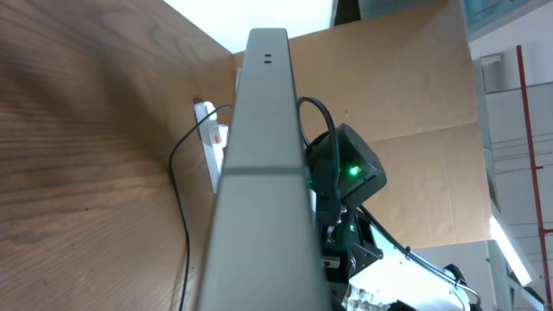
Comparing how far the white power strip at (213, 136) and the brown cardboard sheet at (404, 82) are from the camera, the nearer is the white power strip.
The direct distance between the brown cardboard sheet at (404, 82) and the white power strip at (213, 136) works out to 674 mm.
